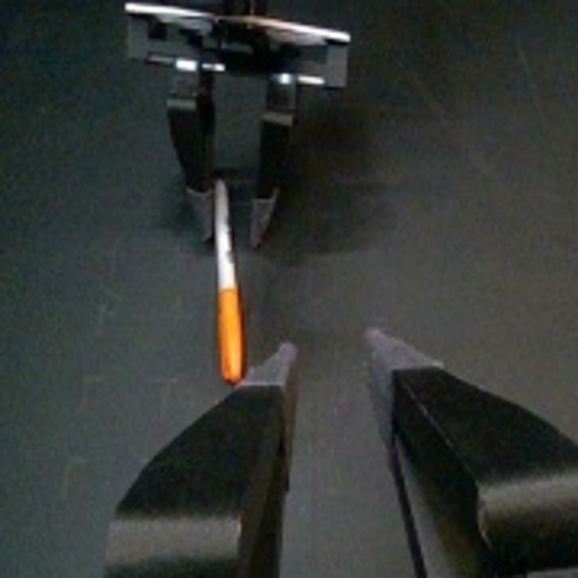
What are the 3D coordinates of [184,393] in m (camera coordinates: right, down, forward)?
(-0.064, 0.049, 0.318)

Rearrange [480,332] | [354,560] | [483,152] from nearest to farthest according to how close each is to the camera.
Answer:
[354,560], [480,332], [483,152]

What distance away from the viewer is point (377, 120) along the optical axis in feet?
1.41

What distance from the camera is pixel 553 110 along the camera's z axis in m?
0.43

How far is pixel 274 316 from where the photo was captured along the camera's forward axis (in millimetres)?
340

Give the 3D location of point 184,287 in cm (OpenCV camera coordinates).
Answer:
(-7.2, -0.1, 35.4)

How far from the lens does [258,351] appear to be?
0.33 m

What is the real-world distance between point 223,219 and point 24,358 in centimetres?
14.5

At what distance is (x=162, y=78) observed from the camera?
470 mm

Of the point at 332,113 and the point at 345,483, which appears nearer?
the point at 345,483

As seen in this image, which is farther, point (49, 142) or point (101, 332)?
point (49, 142)

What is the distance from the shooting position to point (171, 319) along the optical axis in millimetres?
343

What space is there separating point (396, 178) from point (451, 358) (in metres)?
0.13

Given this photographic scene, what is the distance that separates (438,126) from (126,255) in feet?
0.87

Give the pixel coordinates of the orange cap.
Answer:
(226, 341)

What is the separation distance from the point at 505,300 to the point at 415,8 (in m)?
0.29

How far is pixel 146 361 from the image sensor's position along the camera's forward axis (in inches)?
12.96

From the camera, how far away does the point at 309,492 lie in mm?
285
